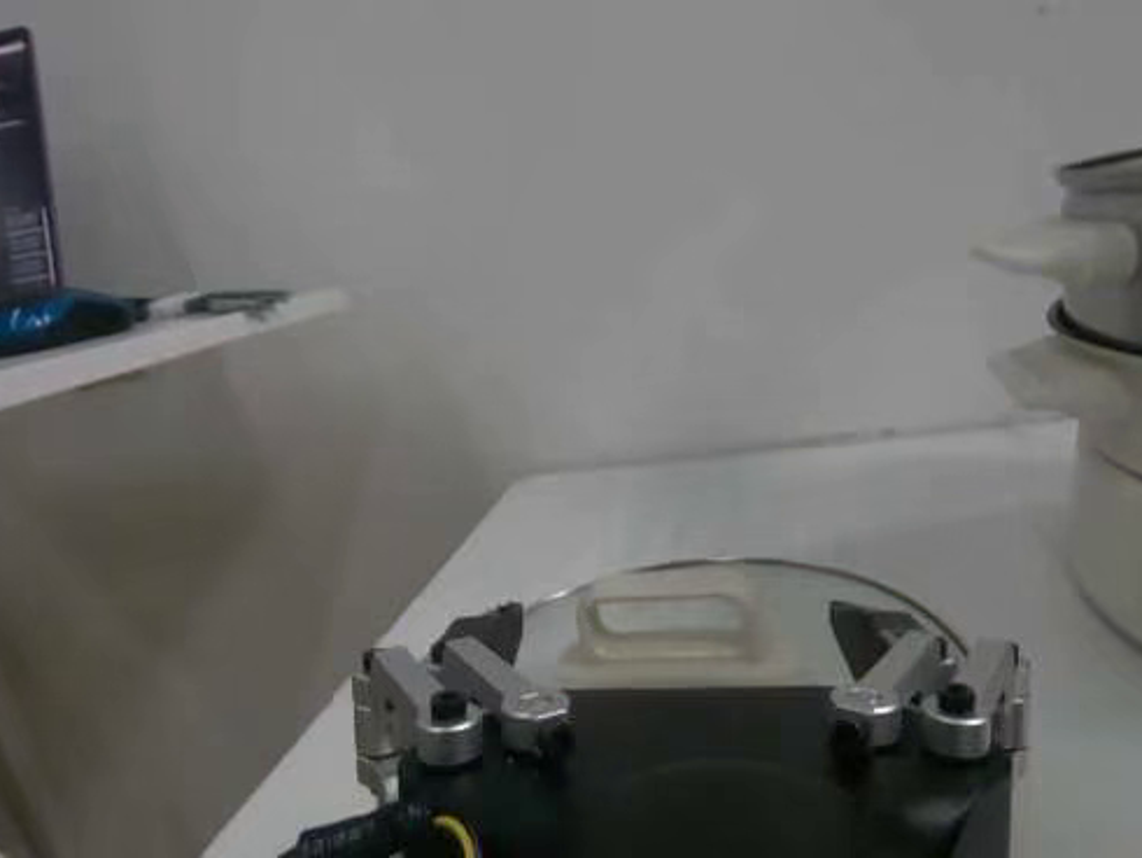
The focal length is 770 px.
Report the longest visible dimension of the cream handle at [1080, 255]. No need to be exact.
69 millimeters

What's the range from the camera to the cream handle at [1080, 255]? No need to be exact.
306 millimeters

